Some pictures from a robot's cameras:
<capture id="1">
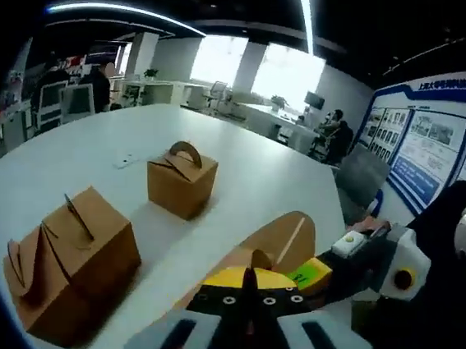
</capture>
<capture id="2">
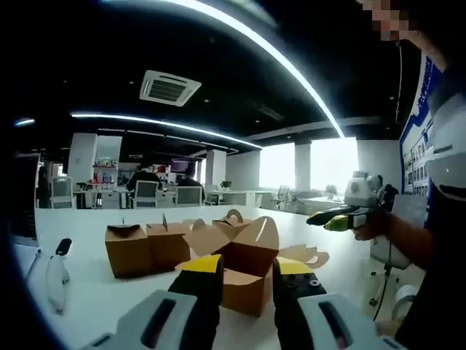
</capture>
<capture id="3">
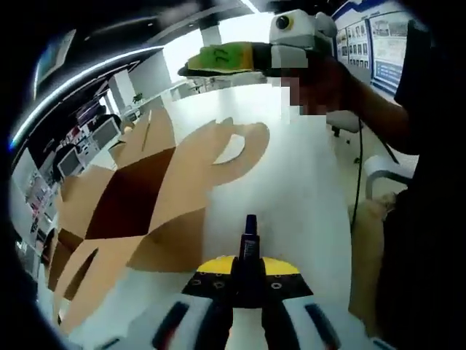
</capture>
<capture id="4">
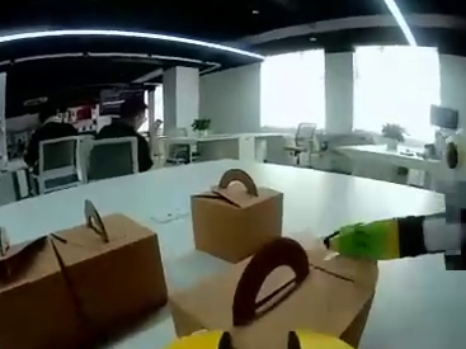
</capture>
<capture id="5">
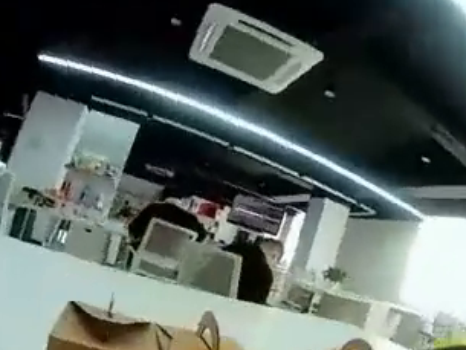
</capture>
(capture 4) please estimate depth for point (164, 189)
Roughly 0.79 m from the viewpoint.

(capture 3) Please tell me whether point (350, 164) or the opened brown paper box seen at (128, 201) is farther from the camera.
The farther one is point (350, 164).

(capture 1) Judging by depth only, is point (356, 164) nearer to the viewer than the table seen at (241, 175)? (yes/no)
no

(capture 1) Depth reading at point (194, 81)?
It's 4.48 m away.

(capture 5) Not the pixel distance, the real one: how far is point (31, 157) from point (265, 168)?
Approximately 3.88 m.

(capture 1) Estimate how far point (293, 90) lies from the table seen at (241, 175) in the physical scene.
Looks like 4.19 m.

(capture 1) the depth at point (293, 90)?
It's roughly 3.79 m from the lens.

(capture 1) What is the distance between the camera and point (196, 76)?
It's roughly 4.38 m from the lens.

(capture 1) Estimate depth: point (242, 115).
4.29 m from the camera.

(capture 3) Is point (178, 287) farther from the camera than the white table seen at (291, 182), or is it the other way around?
I think the white table seen at (291, 182).

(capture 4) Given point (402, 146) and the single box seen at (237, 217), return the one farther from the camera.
The farther one is point (402, 146).

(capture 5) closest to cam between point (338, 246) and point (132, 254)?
Should be point (132, 254).

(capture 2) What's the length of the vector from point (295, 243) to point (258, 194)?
Estimated: 4.18 m.

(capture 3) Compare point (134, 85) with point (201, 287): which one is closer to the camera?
It's point (201, 287).

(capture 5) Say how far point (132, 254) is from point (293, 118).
I'd say 2.43 m.

